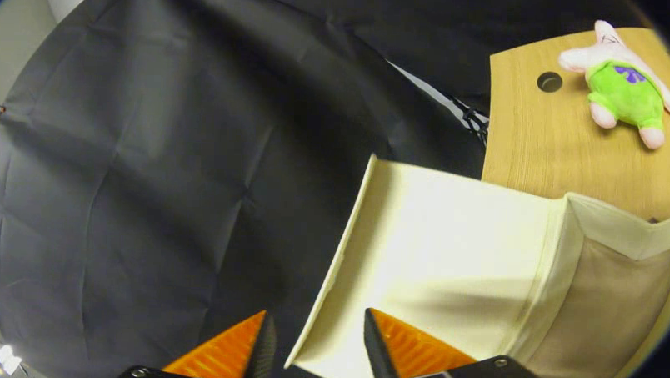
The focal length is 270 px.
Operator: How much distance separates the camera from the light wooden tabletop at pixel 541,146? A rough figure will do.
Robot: It's roughly 35 cm from the lens.
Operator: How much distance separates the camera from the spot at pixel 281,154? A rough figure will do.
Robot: 67 cm or so.
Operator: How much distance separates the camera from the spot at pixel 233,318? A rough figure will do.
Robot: I'd say 61 cm.
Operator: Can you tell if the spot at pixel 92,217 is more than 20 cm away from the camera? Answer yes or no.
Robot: Yes
